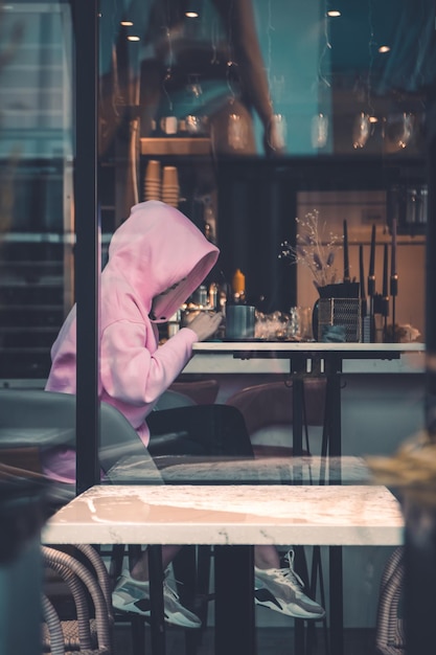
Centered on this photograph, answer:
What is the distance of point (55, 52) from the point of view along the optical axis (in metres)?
6.47

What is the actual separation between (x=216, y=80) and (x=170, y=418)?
2.98 m

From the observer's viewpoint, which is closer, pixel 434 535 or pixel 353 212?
pixel 434 535

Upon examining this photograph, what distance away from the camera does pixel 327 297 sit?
4.08 metres

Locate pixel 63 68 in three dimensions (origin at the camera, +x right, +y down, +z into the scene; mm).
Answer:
(-1073, -1794, 6496)

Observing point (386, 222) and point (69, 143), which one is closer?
point (386, 222)

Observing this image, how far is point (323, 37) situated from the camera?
595cm

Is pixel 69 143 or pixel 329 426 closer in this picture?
pixel 329 426

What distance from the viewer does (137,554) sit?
121 inches

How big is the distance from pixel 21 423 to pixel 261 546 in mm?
897

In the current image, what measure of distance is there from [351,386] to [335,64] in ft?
10.2

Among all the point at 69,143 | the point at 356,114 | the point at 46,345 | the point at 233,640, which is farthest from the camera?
the point at 69,143

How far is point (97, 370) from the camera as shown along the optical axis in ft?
8.70

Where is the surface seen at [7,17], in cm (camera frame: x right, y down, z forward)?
(-128, -189, 570)

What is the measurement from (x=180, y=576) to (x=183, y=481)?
0.41 m

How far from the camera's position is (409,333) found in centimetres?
435

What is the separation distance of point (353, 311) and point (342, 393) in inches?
14.2

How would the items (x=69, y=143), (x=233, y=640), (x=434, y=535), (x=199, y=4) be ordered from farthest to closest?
1. (x=69, y=143)
2. (x=199, y=4)
3. (x=233, y=640)
4. (x=434, y=535)

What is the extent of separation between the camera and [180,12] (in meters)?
5.55

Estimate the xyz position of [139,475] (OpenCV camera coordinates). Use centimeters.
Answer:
(-25, 48, 302)

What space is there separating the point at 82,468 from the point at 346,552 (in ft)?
5.76

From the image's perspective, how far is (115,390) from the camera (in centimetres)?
319

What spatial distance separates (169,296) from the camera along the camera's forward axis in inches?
139
